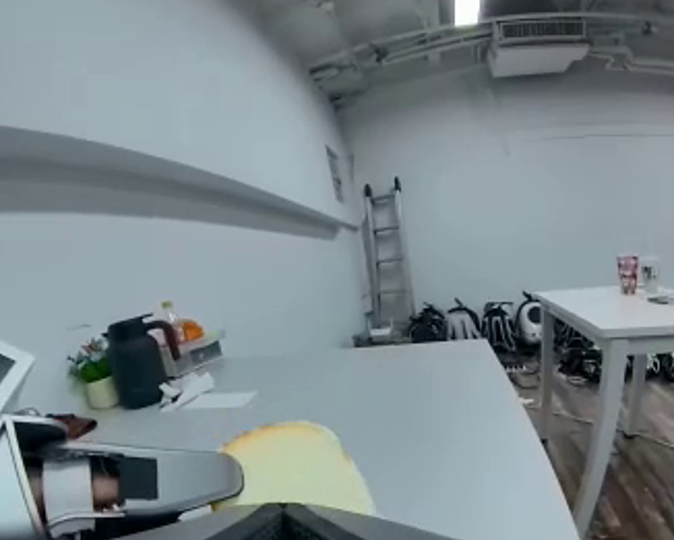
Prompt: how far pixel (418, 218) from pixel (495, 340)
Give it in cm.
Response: Around 150.8 cm, point to point.

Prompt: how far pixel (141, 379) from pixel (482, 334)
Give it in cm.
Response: Around 299.4 cm, point to point.

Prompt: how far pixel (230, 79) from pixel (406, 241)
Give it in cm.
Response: Around 252.0 cm, point to point.

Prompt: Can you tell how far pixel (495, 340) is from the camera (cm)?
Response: Close to 285.9 cm.

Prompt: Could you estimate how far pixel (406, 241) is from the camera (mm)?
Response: The camera is 3557 mm from pixel (406, 241).

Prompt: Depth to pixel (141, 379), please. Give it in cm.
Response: Somewhere near 61.4 cm.

